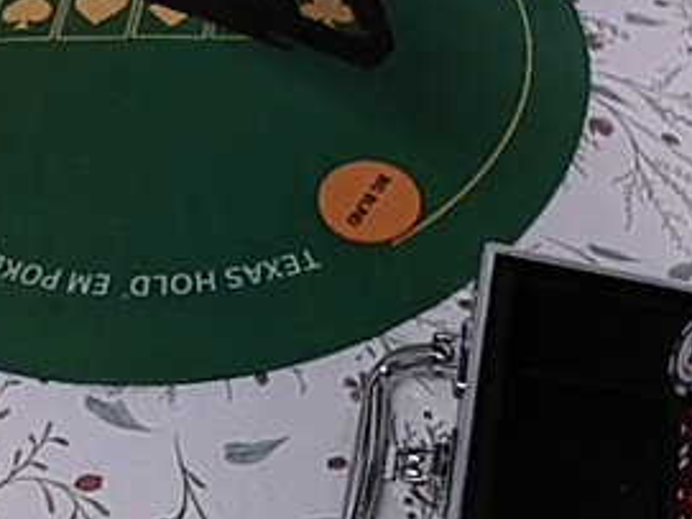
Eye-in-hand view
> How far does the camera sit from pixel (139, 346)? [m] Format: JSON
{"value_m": 0.365}
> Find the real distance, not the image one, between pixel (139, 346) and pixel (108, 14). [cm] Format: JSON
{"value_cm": 22.1}
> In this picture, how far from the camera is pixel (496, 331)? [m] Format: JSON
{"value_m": 0.340}
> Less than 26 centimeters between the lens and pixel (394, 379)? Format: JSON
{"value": false}
